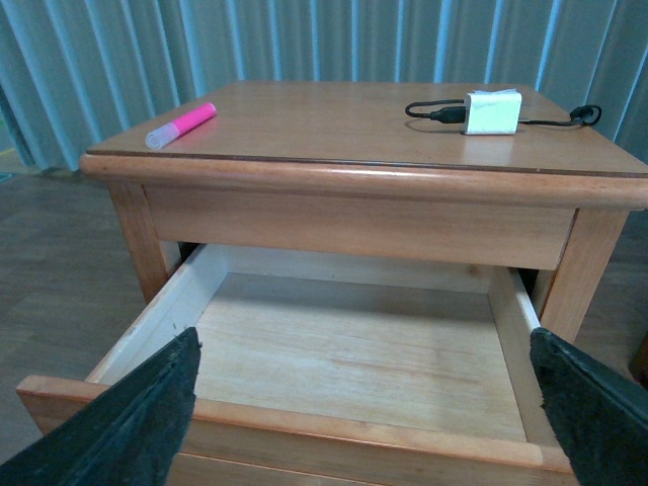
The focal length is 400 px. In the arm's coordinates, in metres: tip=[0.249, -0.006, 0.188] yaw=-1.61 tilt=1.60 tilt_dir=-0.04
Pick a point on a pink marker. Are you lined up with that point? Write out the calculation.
Pink marker: pixel (189, 120)
Where the gripper would land if it went straight down: below the picture
Error right in the picture ≈ -0.147 m
Error up in the picture ≈ 0.341 m
Picture right, in the arm's axes = (cos(yaw), sin(yaw)) = (cos(-1.61), sin(-1.61)) = (-0.039, -0.999)
Picture up, in the arm's axes = (-sin(yaw), cos(yaw)) = (0.999, -0.039)
Move = error right * picture right + error up * picture up = -0.147 * (-0.039, -0.999) + 0.341 * (0.999, -0.039) = (0.346, 0.134) m
New position = tip + move = (0.249, -0.006) + (0.346, 0.134) = (0.595, 0.128) m
Length of the move = sqrt(0.346^2 + 0.134^2) = 0.371 m
Lined up (within 0.02 m)? 0.371 >= 0.02, so no
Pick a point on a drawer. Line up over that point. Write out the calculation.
Drawer: pixel (354, 370)
Where the gripper would land if it went straight down: below the picture
Error right in the picture ≈ 0.013 m
Error up in the picture ≈ 0.215 m
Picture right, in the arm's axes = (cos(yaw), sin(yaw)) = (cos(-1.61), sin(-1.61)) = (-0.039, -0.999)
Picture up, in the arm's axes = (-sin(yaw), cos(yaw)) = (0.999, -0.039)
Move = error right * picture right + error up * picture up = 0.013 * (-0.039, -0.999) + 0.215 * (0.999, -0.039) = (0.214, -0.021) m
New position = tip + move = (0.249, -0.006) + (0.214, -0.021) = (0.463, -0.027) m
Length of the move = sqrt(0.214^2 + (-0.021)^2) = 0.215 m
Lined up before the move (within 0.02 m)? 0.215 >= 0.02, so no
